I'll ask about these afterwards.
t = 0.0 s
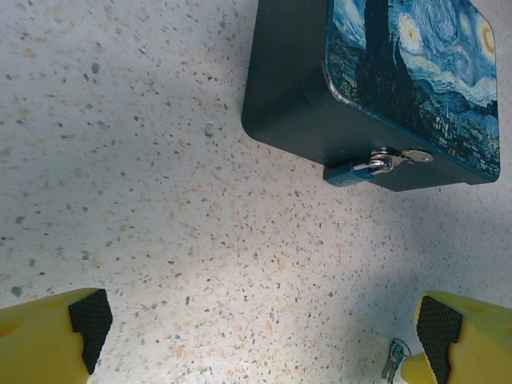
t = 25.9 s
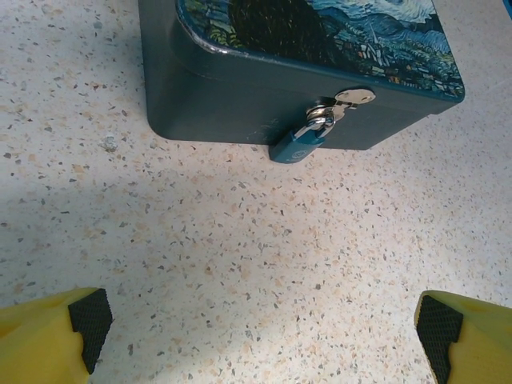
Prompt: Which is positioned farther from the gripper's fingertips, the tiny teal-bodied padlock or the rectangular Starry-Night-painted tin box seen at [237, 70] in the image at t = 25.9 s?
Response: tiny teal-bodied padlock

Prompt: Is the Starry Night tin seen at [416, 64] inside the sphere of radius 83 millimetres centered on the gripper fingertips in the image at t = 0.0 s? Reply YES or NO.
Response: NO

